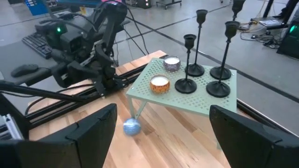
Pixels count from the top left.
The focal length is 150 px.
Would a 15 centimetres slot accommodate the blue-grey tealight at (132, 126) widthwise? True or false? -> true
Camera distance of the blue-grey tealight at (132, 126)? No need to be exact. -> ~0.53 metres
